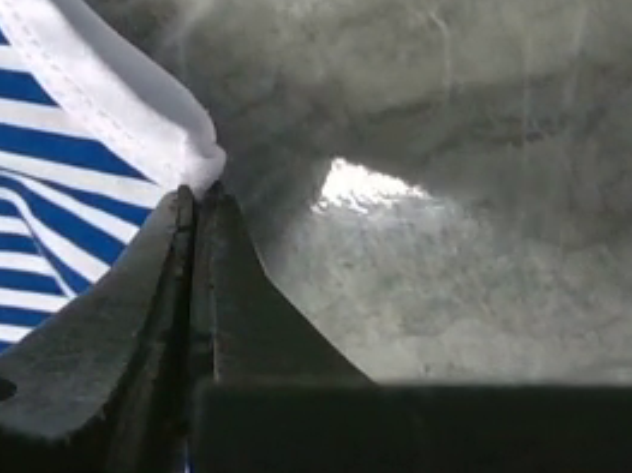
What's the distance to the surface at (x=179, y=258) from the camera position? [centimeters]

11.3 centimeters

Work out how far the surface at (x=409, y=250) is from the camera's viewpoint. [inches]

6.4 inches

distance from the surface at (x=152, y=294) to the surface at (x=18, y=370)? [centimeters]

2.2 centimeters

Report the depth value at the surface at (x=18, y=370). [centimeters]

8.0 centimeters

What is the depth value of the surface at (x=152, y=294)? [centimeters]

10.0 centimeters

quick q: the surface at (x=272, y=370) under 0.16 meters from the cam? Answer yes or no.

Yes

